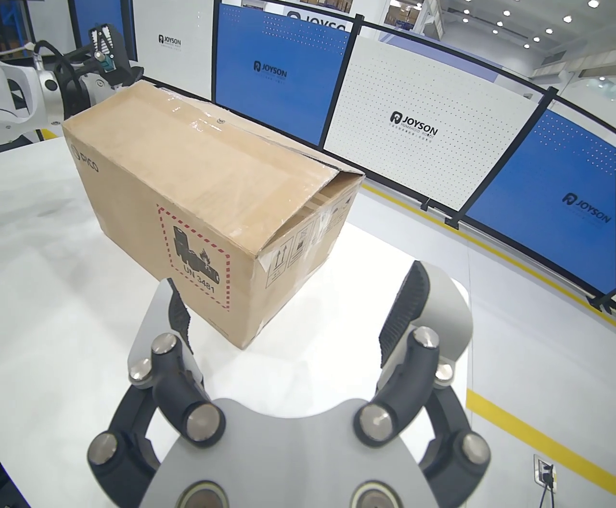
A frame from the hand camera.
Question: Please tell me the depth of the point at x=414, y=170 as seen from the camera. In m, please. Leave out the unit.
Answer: 2.134

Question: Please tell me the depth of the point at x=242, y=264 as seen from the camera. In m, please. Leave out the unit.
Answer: 0.188

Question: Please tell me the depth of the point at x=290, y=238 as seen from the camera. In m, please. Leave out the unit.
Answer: 0.214

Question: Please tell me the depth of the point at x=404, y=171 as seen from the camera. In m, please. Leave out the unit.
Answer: 2.184

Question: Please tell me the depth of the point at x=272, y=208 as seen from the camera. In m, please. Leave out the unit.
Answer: 0.195

